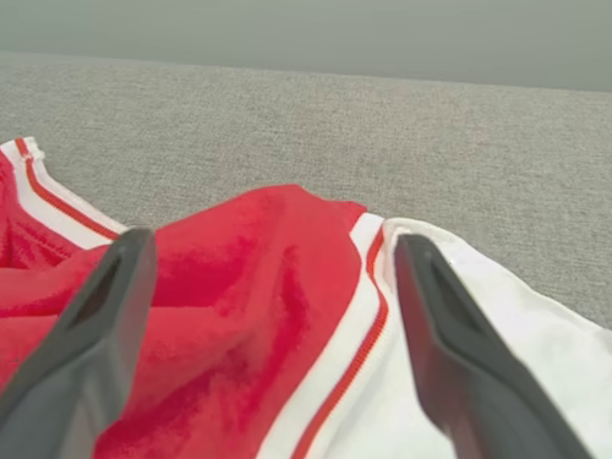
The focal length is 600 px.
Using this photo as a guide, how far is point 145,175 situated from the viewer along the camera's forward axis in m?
0.264

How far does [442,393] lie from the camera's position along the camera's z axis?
0.280 ft

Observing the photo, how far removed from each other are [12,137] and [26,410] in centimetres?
24.7

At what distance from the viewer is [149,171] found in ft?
0.870

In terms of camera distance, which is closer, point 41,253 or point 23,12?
point 41,253

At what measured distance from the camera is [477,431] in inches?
2.99

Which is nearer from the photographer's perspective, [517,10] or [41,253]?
[41,253]

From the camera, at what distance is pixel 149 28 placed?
0.568 metres

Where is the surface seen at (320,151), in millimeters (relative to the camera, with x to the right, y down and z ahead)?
(6, -37, 285)

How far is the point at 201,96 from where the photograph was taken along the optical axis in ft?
1.081

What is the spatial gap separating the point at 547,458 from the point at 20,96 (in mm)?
324

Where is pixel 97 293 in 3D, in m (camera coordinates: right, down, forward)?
(-0.032, 0.010, 0.089)

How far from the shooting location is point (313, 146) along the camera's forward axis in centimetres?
28.8

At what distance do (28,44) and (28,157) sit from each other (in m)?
0.421

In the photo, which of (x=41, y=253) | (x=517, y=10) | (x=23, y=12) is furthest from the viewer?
(x=23, y=12)

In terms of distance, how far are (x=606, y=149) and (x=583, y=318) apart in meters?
0.121

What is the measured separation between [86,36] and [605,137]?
1.599 feet

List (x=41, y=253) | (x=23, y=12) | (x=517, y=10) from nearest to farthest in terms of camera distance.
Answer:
1. (x=41, y=253)
2. (x=517, y=10)
3. (x=23, y=12)

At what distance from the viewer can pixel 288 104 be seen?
0.324 metres

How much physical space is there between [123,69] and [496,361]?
328 millimetres

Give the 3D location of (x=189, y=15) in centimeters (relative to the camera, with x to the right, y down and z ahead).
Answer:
(-11.0, -20.2, 55.1)

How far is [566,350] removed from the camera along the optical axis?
0.204m
